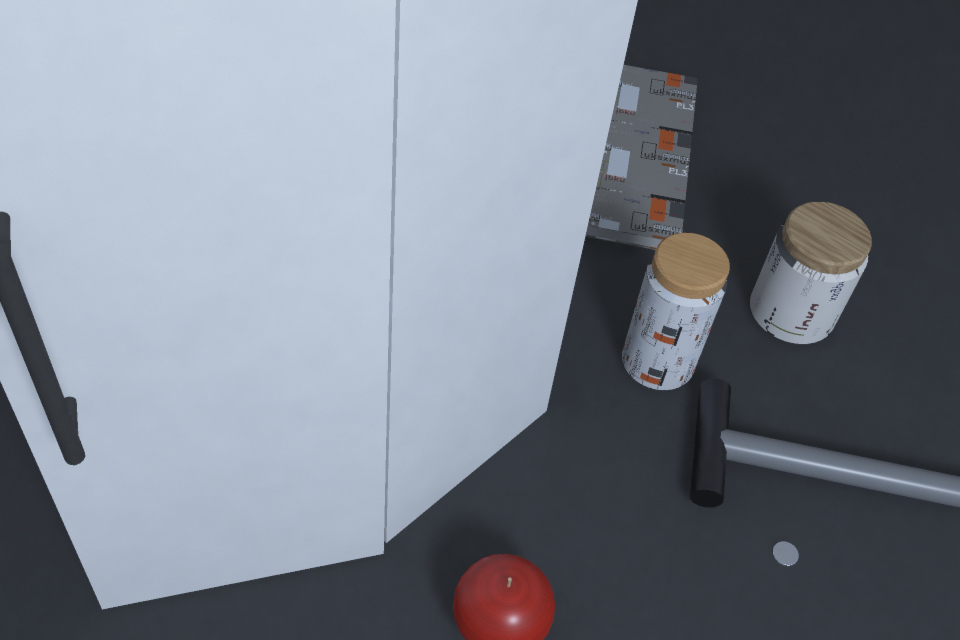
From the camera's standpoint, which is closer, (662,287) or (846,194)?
(662,287)

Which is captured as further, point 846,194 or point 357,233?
point 846,194

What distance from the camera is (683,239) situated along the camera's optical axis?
90.5cm

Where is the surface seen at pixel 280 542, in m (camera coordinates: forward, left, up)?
(0.813, 0.142, -0.159)

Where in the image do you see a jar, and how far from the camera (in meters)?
[810,272], 0.955 meters

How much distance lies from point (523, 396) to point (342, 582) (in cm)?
19.9

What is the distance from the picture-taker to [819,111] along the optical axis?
4.030 feet

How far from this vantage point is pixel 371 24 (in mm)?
477

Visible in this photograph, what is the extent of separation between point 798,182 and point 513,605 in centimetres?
58.6

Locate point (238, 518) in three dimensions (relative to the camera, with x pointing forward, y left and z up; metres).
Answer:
(0.771, 0.163, -0.134)

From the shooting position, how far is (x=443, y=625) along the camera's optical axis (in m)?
0.84

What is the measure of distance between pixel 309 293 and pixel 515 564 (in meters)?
0.30

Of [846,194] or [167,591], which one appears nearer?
[167,591]

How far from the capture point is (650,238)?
3.537 feet

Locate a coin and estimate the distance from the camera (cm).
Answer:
(785, 553), 89.5 cm

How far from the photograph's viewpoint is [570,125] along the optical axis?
0.67 m

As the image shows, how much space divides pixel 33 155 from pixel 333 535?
0.42 m

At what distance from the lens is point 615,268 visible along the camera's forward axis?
106.8cm

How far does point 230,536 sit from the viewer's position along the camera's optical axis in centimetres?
78.8
